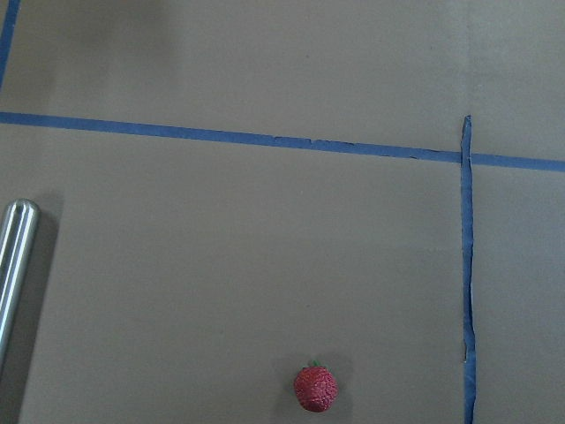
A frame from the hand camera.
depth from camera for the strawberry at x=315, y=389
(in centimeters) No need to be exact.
28 centimeters
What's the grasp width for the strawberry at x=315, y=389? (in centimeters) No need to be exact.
3 centimeters
